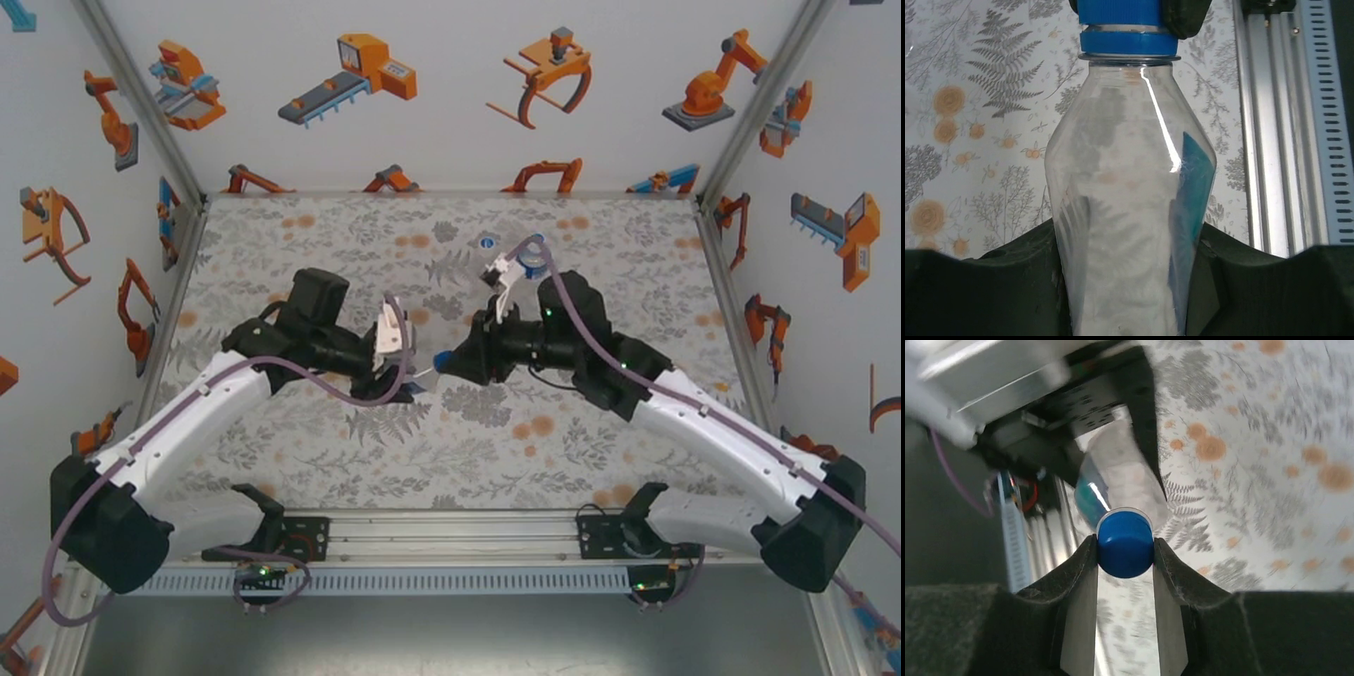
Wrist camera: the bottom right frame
Operator: whether the point at (1339, 424) is farther from the viewer than the point at (1022, 380)
Robot: yep
Operator: Is the point at (1038, 422) at a shallower depth than the blue cap at (1125, 543)?
Robot: nope
Operator: Which is farther from the spot the photo was taken from, the point at (1067, 430) or the point at (1333, 363)?
Robot: point at (1333, 363)
Operator: In this picture, how far from the camera is the point at (1138, 445)? Use mm. Leave out the unit.
Robot: 187
Operator: quick q: the point at (1018, 437) under 230 millimetres from the cam?
Robot: yep
